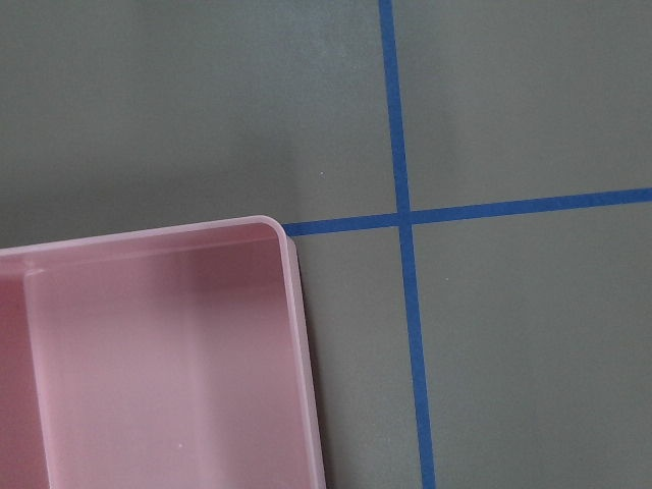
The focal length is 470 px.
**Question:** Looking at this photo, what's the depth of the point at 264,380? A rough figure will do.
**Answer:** 37 centimeters

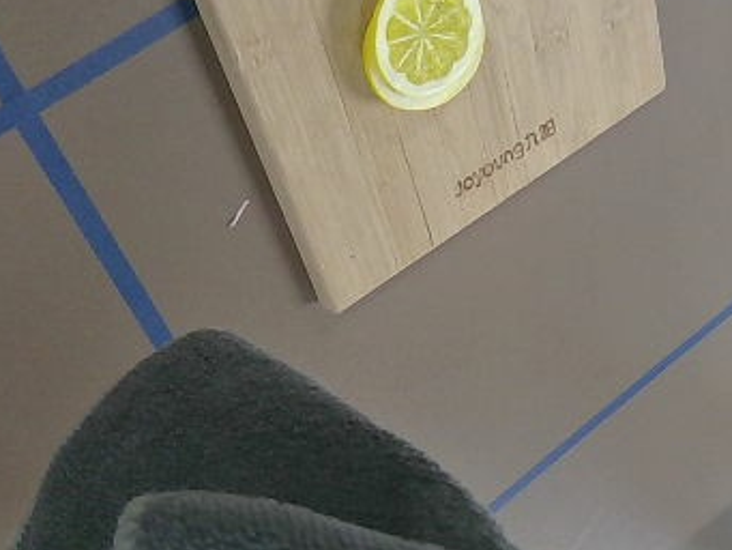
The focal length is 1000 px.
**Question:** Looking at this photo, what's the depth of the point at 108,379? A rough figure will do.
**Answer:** 46 centimeters

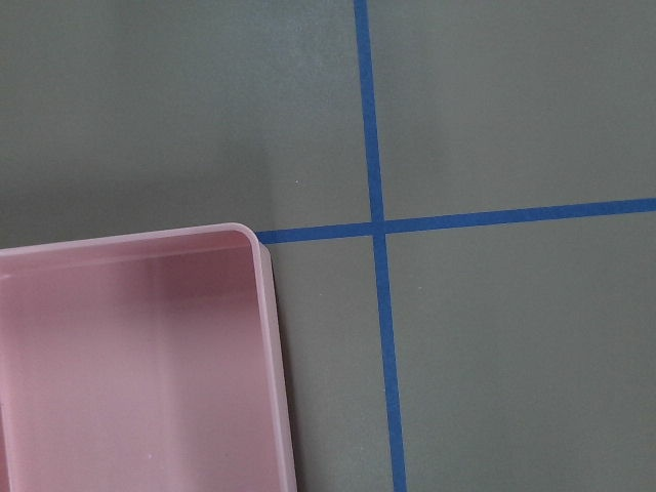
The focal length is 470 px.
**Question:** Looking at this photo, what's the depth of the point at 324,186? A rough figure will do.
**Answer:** 37 centimeters

